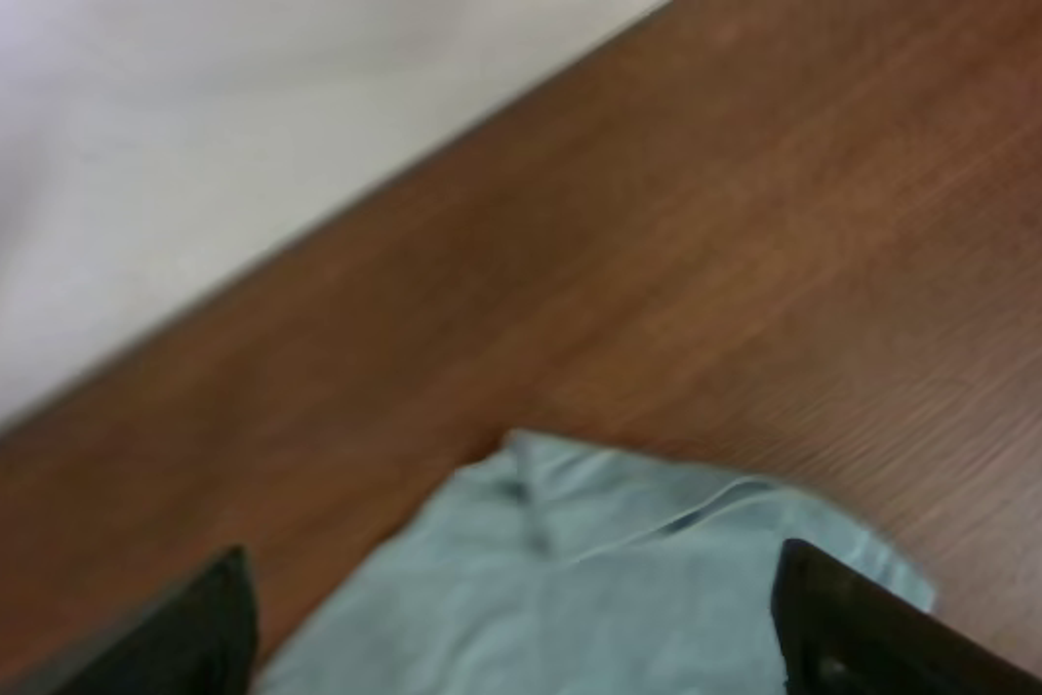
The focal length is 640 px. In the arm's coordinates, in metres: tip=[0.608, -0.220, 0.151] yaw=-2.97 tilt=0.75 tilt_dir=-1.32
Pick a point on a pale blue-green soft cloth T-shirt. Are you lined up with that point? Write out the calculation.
Pale blue-green soft cloth T-shirt: pixel (566, 586)
Going straight down, the gripper lands at: (543, 556)
Offset right in the image ≈ 0.008 m
Offset up in the image ≈ -0.011 m
Image right, in the arm's axes = (cos(yaw), sin(yaw)) = (cos(-2.97), sin(-2.97)) = (-0.985, -0.171)
Image up, in the arm's axes = (-sin(yaw), cos(yaw)) = (0.171, -0.985)
Move = offset right × image right + offset up × image up = 0.008 × (-0.985, -0.171) + (-0.011) × (0.171, -0.985) = (-0.010, 0.009) m
New position = tip + move = (0.608, -0.220) + (-0.010, 0.009) = (0.598, -0.211) m
Length of the move = √((-0.010)² + 0.009²) = 0.013 m
Lined up (within 0.02 m)? 0.013 < 0.02, so yes
